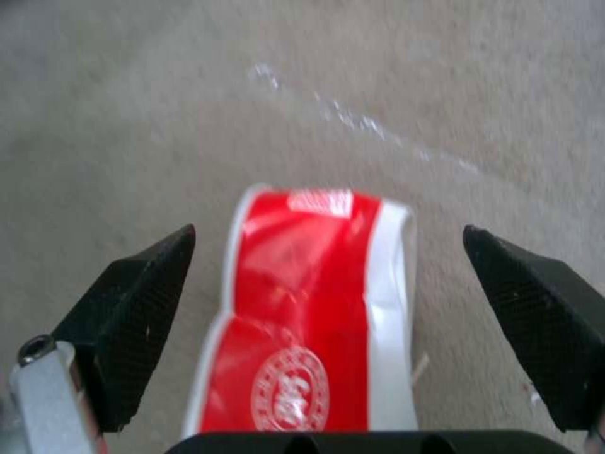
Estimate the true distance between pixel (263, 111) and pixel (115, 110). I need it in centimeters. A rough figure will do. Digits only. 18
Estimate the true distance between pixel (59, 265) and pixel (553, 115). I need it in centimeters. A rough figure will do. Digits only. 51
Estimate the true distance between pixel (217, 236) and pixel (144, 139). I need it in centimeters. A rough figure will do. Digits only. 14
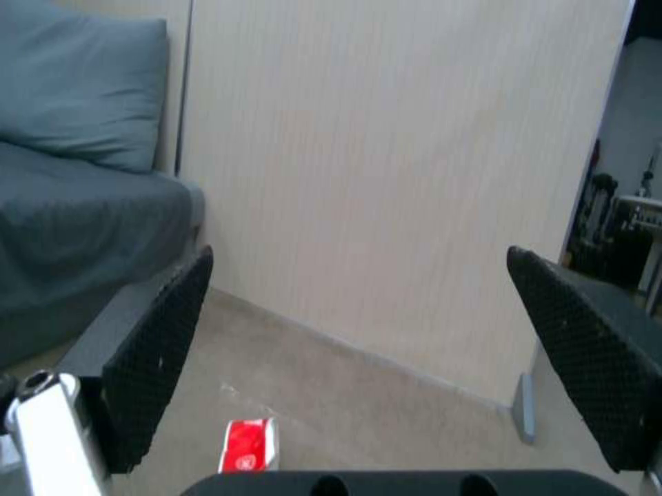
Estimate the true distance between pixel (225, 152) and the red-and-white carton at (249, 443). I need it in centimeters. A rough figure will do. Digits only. 83
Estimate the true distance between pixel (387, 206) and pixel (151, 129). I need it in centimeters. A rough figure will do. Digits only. 85
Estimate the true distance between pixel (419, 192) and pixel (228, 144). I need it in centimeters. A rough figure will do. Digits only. 69
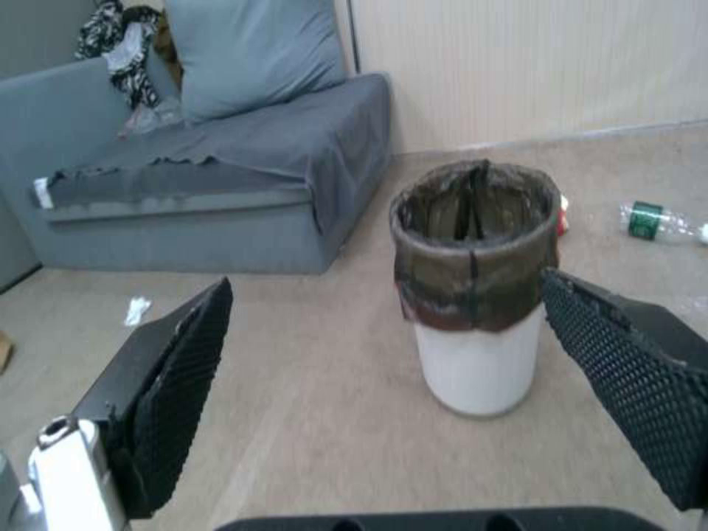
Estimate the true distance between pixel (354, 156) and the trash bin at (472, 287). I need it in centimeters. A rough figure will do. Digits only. 65
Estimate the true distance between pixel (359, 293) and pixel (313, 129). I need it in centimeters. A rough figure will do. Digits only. 35
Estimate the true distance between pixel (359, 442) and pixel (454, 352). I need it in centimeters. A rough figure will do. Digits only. 20
